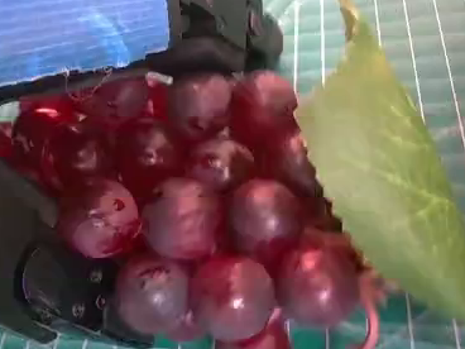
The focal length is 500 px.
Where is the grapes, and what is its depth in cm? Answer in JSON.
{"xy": [197, 232], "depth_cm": 9.8}
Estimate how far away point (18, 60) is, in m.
0.063
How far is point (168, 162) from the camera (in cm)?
11.0
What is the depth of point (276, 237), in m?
0.099
